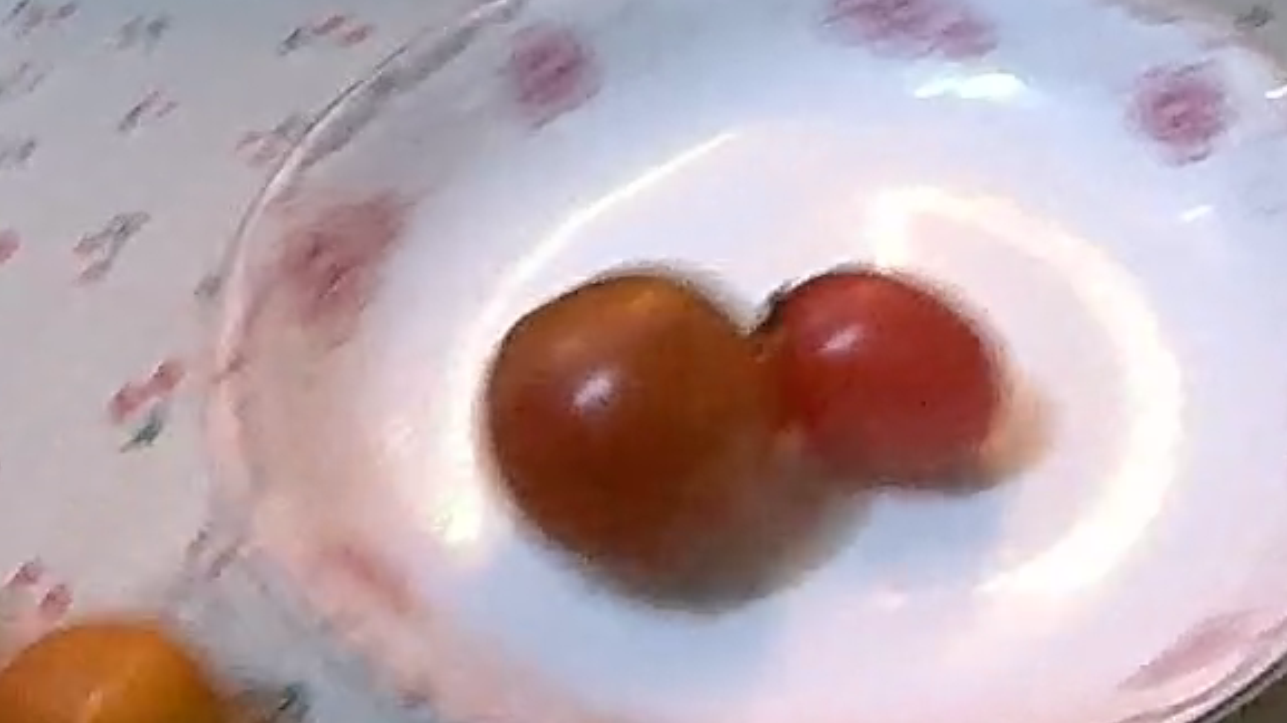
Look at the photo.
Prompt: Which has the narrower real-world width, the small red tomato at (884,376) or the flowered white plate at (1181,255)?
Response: the small red tomato

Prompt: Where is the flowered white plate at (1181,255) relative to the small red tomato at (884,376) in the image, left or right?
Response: right

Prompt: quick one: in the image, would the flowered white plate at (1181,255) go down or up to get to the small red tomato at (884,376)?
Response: down

